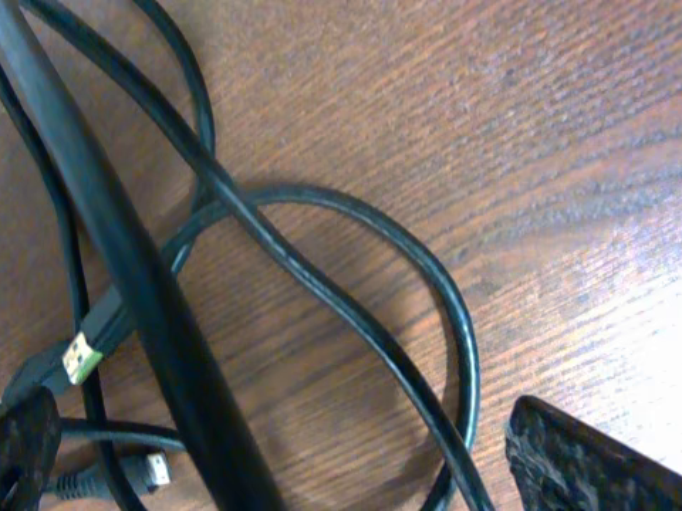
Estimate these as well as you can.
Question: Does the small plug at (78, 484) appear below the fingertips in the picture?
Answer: Yes

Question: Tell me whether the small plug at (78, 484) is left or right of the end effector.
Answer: Left

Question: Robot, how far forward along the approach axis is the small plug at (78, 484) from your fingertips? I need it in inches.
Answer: 1.8in

